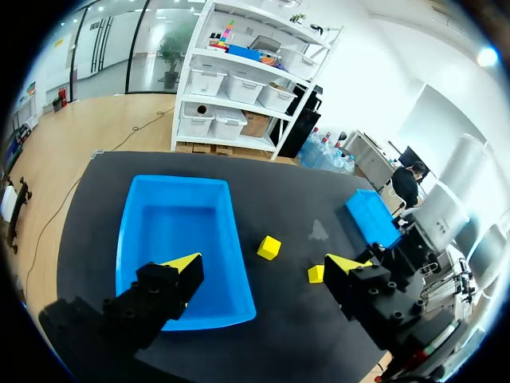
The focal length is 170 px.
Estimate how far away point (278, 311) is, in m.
0.238
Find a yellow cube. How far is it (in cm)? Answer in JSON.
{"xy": [269, 246], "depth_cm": 29.0}
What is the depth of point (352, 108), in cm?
219.3
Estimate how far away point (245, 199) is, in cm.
37.8
